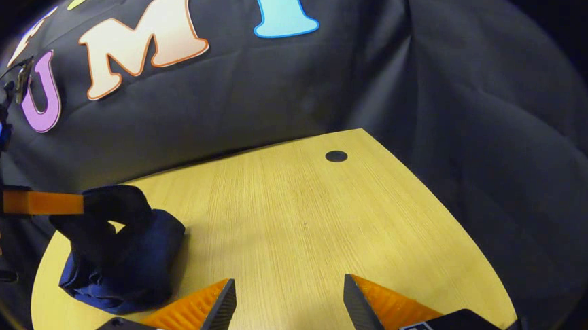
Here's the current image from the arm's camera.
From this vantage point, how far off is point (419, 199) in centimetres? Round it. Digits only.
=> 36
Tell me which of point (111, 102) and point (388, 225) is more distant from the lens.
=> point (111, 102)
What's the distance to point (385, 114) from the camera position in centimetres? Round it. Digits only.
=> 68
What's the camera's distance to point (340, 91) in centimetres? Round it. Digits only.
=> 59
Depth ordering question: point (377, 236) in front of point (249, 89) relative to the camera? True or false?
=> true
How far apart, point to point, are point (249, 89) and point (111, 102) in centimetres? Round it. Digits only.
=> 38
